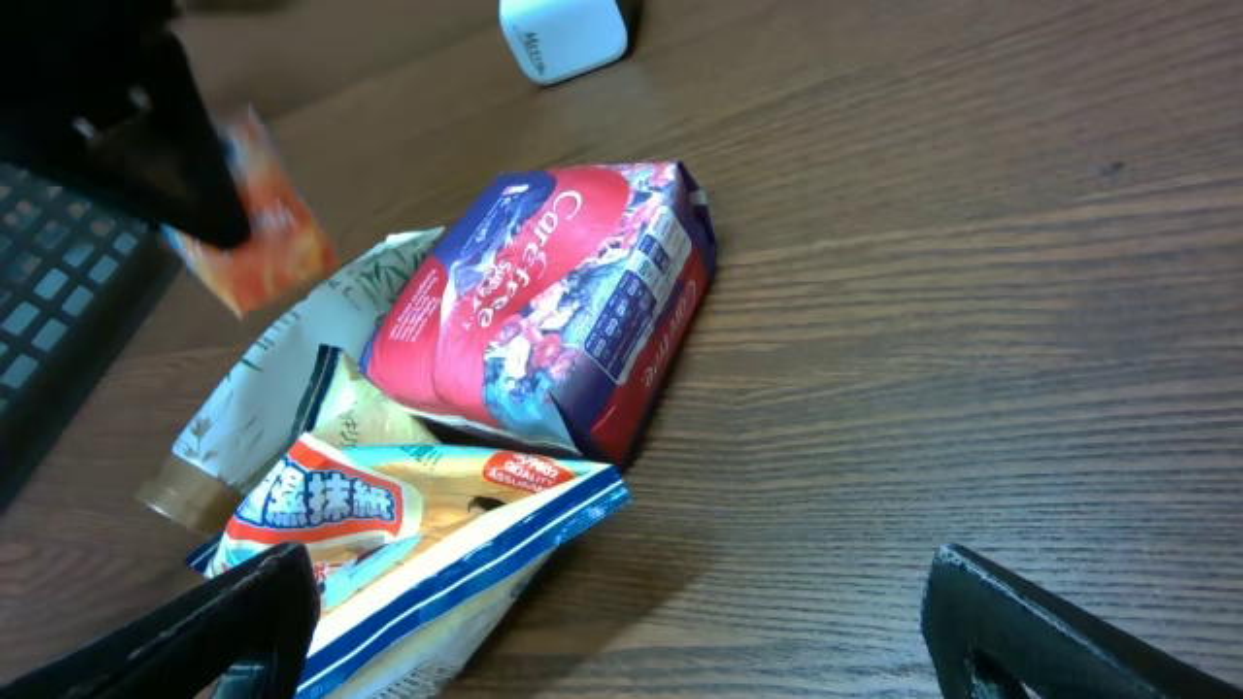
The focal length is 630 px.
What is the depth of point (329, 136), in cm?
66.2
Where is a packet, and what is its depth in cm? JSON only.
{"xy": [529, 336], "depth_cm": 23.3}
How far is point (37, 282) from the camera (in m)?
0.511
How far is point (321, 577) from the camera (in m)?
0.206
